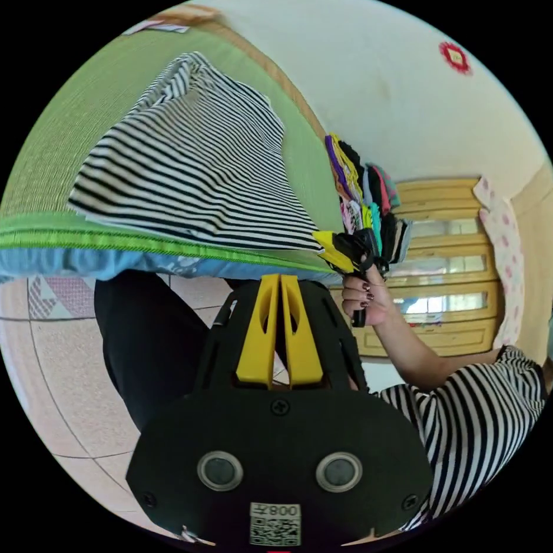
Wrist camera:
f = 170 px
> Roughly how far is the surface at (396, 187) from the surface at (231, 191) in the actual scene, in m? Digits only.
2.43
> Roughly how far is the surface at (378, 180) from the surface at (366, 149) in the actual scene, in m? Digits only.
0.38
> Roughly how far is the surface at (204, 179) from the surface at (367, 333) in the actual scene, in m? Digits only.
2.76
